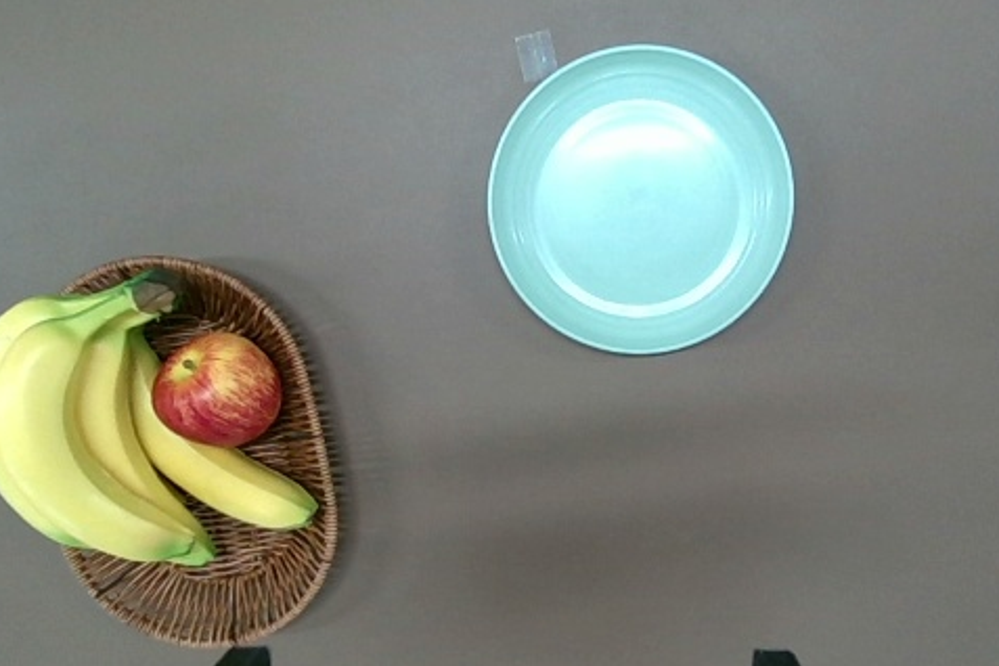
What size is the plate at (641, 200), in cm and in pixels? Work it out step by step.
Actual size ≈ 19.8 cm
Opposite edges: (530, 308), (748, 91)
Apparent size = √((748 − 530)² + (308 − 91)²) = 308 px
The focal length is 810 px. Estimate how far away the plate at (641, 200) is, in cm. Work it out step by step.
Distance = focal length × actual size ÷ apparent size = 810 × 19.8 ÷ 308 = 52.1 cm
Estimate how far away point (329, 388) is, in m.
0.578
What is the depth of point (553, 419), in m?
0.575
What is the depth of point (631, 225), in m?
0.549
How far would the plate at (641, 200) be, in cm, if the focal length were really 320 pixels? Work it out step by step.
Distance = focal length × actual size ÷ apparent size = 320 × 19.8 ÷ 308 = 20.6 cm
